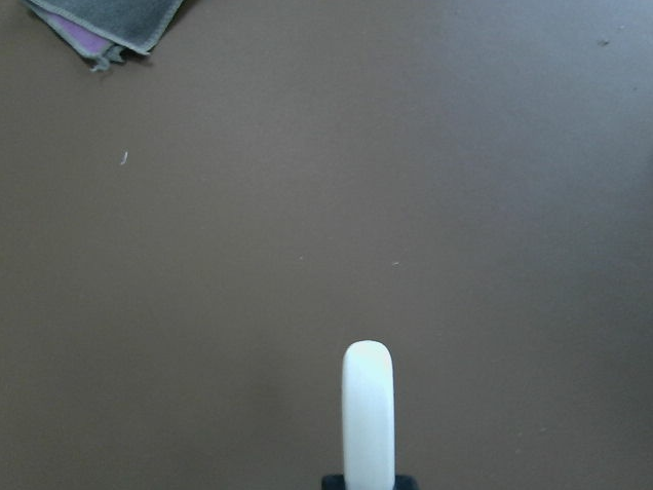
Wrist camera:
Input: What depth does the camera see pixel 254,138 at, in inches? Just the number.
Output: 12.3
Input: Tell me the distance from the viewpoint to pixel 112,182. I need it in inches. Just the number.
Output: 12.4
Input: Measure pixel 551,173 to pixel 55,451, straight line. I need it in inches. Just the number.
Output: 12.7
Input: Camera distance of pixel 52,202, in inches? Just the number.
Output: 12.4
